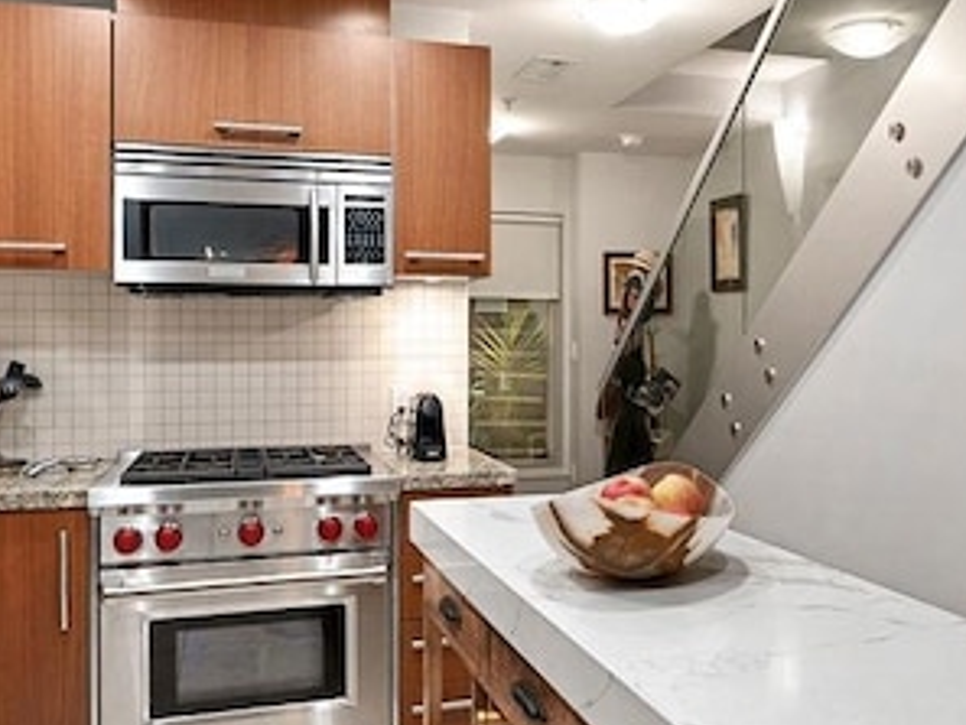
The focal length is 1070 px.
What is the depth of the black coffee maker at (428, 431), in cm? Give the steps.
Endpoints: (428, 392), (428, 462)
Physical span ≈ 23.7 cm
Apparent span = 462 − 392 = 70 px
Distance from the camera = focal length × physical span / apparent span = 1070 × 23.7 / 70 = 362.3 cm
